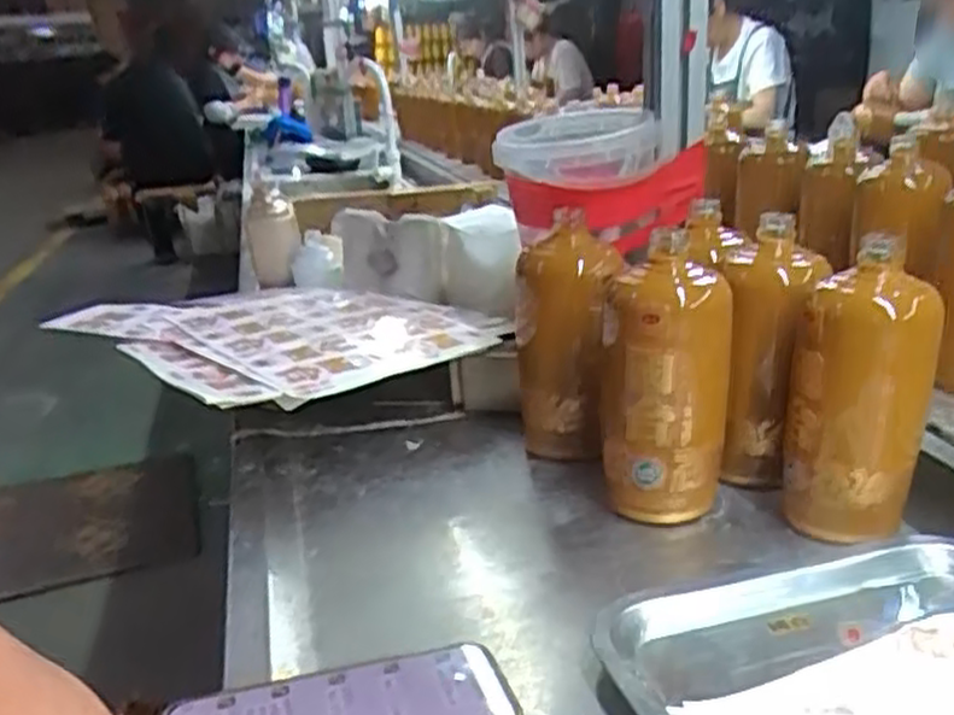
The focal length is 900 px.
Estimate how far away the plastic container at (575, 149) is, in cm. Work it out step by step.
Edges: (492, 144), (659, 144)
Physical span ≈ 14.1 cm
Span in pixels = 659 - 492 = 167 px
Depth = focal length · physical span / span in pixels = 900 · 14.1 / 167 = 76.0 cm
